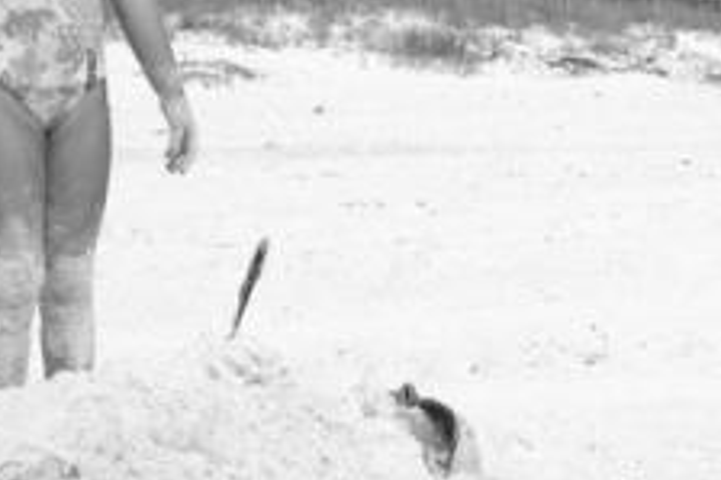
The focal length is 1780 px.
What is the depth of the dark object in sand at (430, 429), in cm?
355.3
